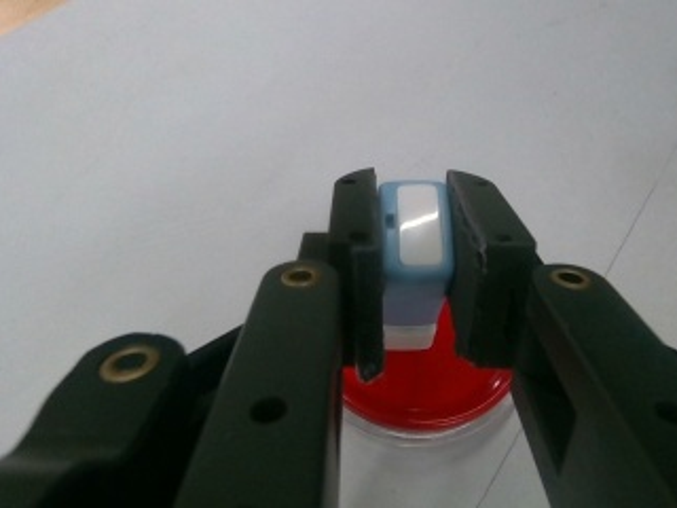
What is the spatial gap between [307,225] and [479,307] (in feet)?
0.34

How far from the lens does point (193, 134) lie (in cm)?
20.4

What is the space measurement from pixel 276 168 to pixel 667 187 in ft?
0.55

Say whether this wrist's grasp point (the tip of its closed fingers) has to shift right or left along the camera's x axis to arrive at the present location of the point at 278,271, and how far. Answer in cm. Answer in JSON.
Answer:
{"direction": "left", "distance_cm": 2.5}

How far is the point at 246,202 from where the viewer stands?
0.613 ft

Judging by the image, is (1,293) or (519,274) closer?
(519,274)

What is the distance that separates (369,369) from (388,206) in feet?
0.12

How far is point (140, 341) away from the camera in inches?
2.68

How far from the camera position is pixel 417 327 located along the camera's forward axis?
0.12 meters

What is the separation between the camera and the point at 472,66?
22.3 cm

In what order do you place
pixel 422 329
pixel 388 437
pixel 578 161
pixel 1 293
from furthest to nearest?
pixel 578 161 > pixel 1 293 > pixel 388 437 > pixel 422 329

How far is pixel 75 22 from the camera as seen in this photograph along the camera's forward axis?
0.783 ft

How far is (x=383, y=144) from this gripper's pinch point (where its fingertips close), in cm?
10.2

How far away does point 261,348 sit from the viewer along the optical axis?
64mm

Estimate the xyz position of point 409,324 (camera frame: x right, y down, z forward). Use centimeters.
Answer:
(1.8, 1.8, 11.5)

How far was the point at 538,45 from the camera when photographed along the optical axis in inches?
9.08

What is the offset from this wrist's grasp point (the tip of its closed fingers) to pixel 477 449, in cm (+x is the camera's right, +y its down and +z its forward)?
(2.9, 6.6, 3.3)

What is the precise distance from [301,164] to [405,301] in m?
0.11

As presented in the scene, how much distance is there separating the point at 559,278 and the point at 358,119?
14.8cm

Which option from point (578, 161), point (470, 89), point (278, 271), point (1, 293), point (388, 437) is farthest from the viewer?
point (470, 89)

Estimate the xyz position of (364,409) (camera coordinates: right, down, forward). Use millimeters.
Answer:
(8, 45, 132)

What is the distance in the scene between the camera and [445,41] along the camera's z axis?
0.762 ft

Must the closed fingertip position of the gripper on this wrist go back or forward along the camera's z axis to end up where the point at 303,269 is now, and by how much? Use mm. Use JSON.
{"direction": "back", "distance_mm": 24}

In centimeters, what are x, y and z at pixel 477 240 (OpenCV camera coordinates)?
(2.7, -0.3, 8.6)

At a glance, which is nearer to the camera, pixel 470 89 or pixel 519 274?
pixel 519 274

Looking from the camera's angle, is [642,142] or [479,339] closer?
[479,339]

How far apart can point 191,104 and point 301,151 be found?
0.06 metres
